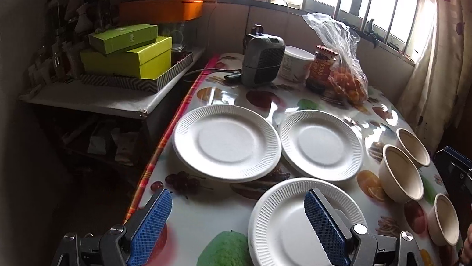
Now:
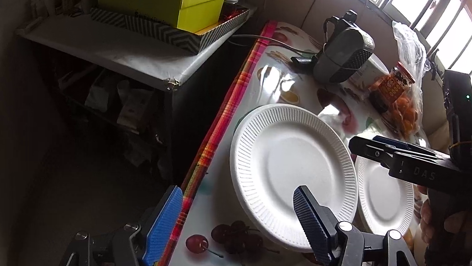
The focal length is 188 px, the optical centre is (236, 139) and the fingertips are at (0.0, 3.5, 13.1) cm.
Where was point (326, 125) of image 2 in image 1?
[245, 109]
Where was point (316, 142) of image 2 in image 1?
[239, 121]
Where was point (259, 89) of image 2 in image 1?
[198, 102]
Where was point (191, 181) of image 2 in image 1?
[154, 156]
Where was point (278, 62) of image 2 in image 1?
[214, 83]
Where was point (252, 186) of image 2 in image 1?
[189, 151]
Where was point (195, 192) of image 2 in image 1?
[156, 161]
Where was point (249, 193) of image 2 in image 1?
[187, 156]
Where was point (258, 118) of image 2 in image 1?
[191, 115]
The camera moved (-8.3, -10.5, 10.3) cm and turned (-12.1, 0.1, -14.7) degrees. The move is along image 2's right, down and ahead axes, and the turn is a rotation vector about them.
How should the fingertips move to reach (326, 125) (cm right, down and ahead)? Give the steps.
In image 1: (245, 109)
Lens distortion: too large to triangulate
Depth by eye ~ 23.9 cm
Right of the camera ~ 12.6 cm
Down from the camera ~ -2.0 cm
From the fingertips = (right, down, depth) - fingertips = (12.6, -2.0, 23.9) - (0.0, 3.5, 13.1) = (12.6, -5.5, 10.8) cm
Is that point where the fingertips would close? no
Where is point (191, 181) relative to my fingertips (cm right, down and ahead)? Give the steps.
In image 1: (154, 156)
Lens distortion: small
With the camera's turn undone = (154, 156) rotated by (12.1, -0.1, 14.7) degrees = (156, 95)
Parallax in y = 95 - 181 = -86 px
Pixels from centre = 95 - 139 = -44 px
Depth = (focal length * move down - pixels from centre * move ahead) / parallax = (188 * (-10.5) - (-44) * 10.3) / (-86) = (-1974 - (-453.2)) / (-86) = -1520.8 / (-86) = 17.7 cm
Right of the camera ~ -4.4 cm
Down from the camera ~ 4.1 cm
From the fingertips = (right, down, depth) - fingertips = (-4.4, 4.1, 17.7) - (0.0, 3.5, 13.1) = (-4.4, 0.6, 4.6) cm
Is that point where the fingertips would close? no
